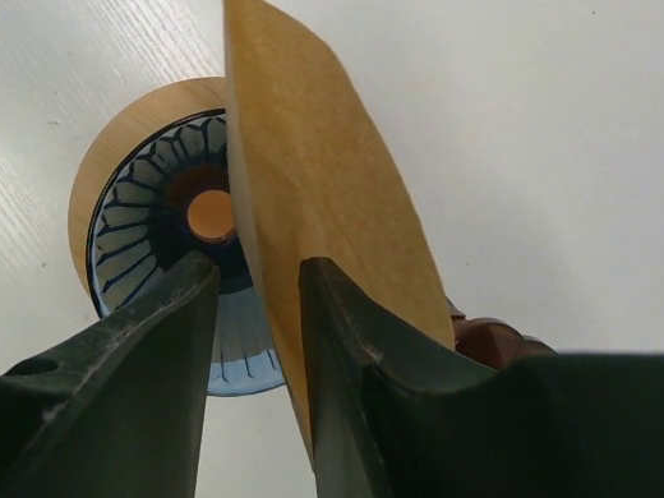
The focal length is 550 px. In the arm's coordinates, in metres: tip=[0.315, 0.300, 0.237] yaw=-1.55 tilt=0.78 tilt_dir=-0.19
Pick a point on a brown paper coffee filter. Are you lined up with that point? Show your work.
Brown paper coffee filter: pixel (318, 169)
Spot straight below the gripper: (258, 259)
Offset right in the picture ≈ 0.014 m
Offset up in the picture ≈ 0.025 m
Picture right, in the arm's axes = (cos(yaw), sin(yaw)) = (cos(-1.55), sin(-1.55)) = (0.021, -1.000)
Picture up, in the arm's axes = (-sin(yaw), cos(yaw)) = (1.000, 0.021)
Move = offset right × picture right + offset up × picture up = 0.014 × (0.021, -1.000) + 0.025 × (1.000, 0.021) = (0.025, -0.013) m
New position = tip + move = (0.315, 0.300) + (0.025, -0.013) = (0.340, 0.287) m
Distance to move = √(0.025² + (-0.013)²) = 0.028 m
Lined up (within 0.02 m)? 0.028 ≥ 0.02, so no
